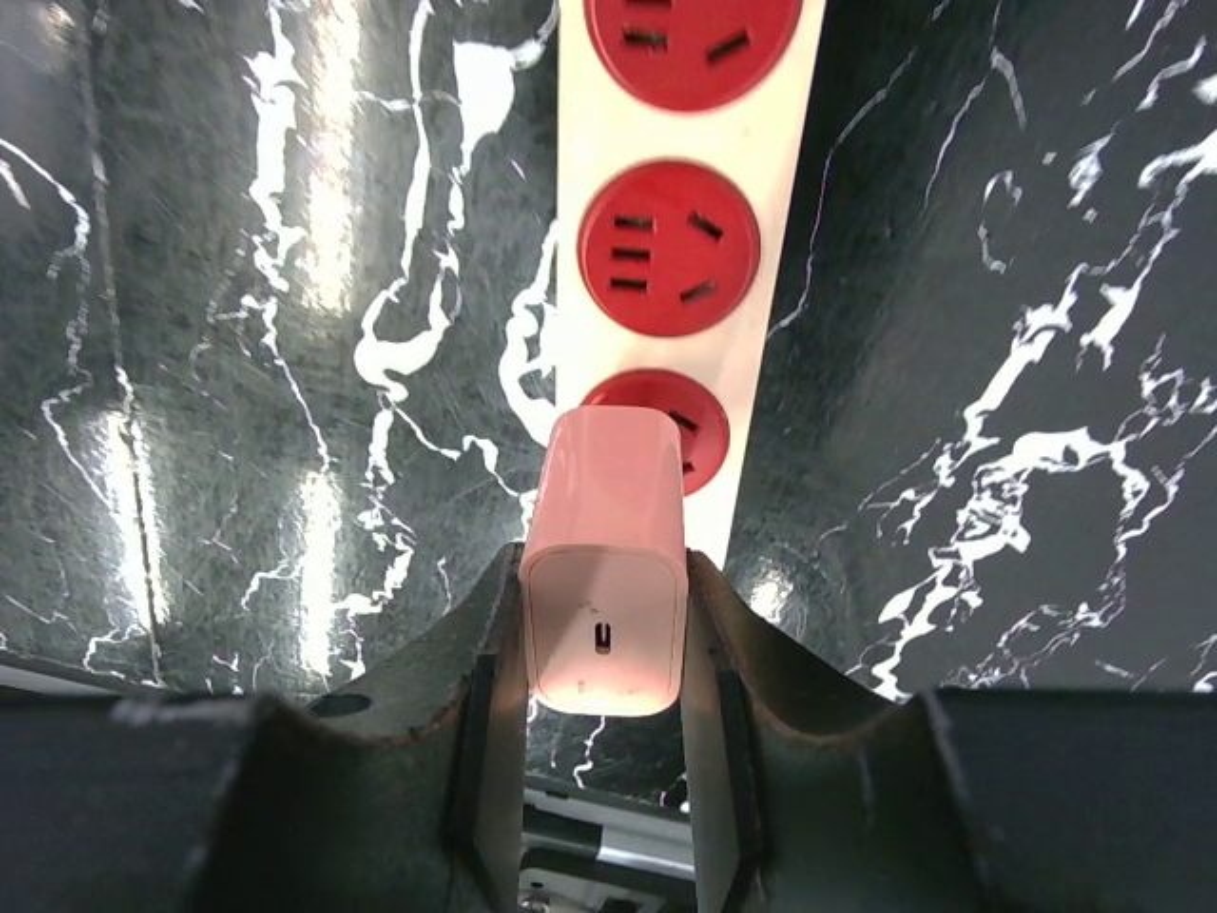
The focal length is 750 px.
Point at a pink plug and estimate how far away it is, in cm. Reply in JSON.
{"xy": [601, 569], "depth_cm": 11.6}
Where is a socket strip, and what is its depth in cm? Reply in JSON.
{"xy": [611, 132], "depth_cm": 13.9}
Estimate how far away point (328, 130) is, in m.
0.170
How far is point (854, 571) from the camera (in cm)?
23.4
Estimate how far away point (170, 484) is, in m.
0.236
